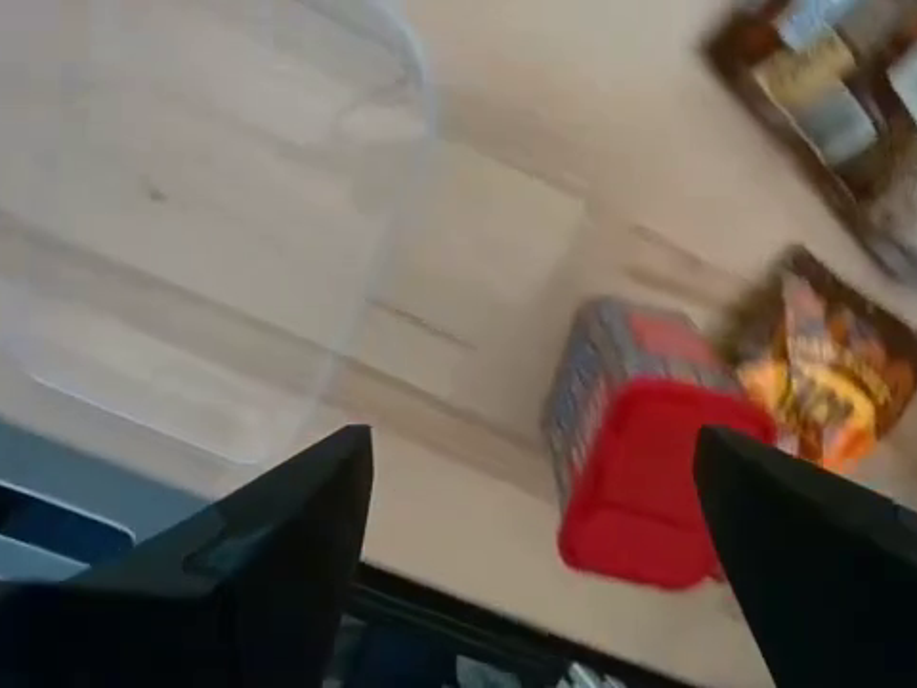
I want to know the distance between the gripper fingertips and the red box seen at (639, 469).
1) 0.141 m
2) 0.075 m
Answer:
2)
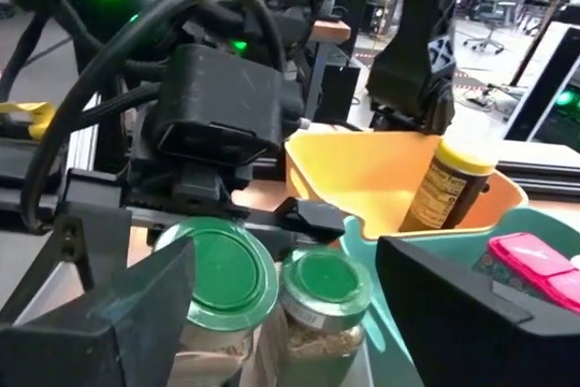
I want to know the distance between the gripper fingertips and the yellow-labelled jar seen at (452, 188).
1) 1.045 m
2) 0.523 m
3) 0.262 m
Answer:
3)
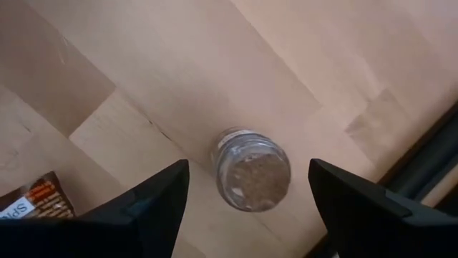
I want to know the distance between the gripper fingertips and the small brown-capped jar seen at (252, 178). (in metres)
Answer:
0.009 m
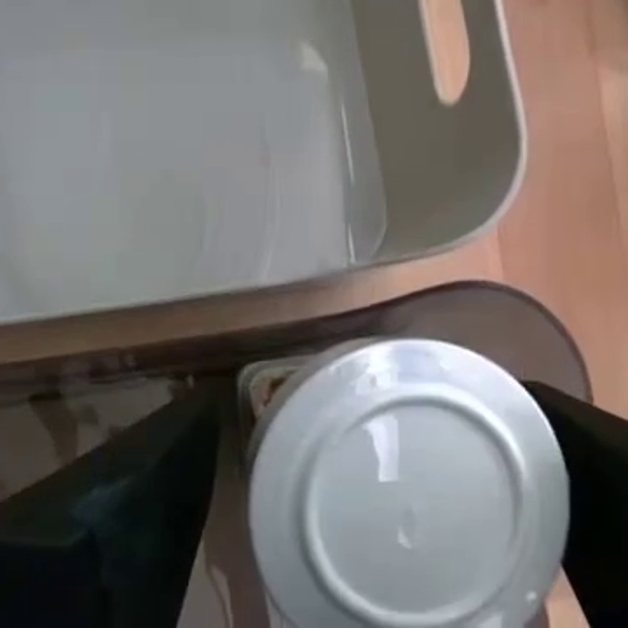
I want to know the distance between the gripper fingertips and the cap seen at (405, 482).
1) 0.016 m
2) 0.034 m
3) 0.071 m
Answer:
2)
